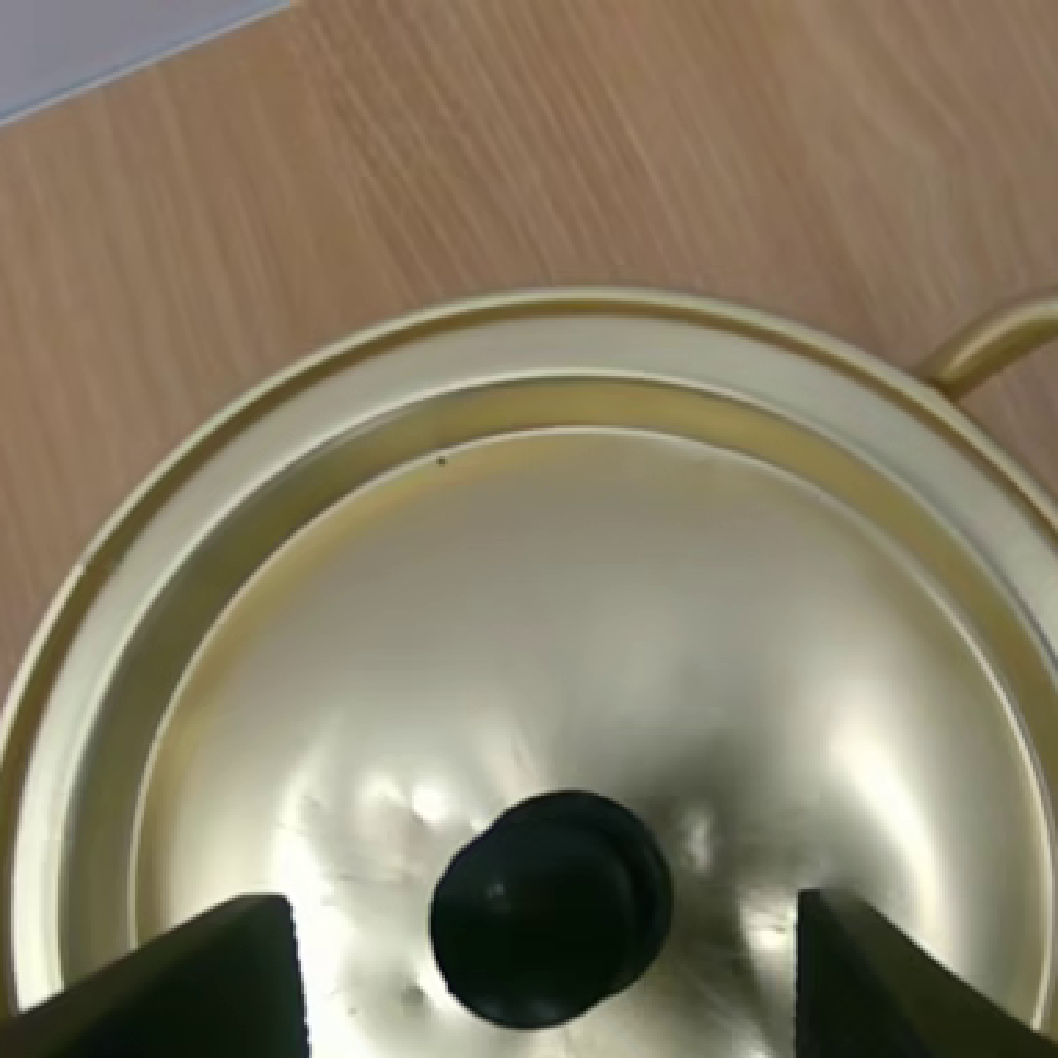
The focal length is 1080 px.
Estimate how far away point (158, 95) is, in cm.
23.8
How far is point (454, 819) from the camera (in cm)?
15.0
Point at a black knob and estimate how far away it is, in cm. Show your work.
Location: (548, 912)
Opposite edges: (442, 971), (655, 847)
Span in pixels = √((655 − 442)² + (971 − 847)²) = 246 px
Real span ≈ 3.0 cm
Distance = focal length × real span ÷ span in pixels = 1080 × 3.0 ÷ 246 = 13.2 cm
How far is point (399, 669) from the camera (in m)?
0.156
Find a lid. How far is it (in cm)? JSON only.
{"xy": [658, 553], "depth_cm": 15.4}
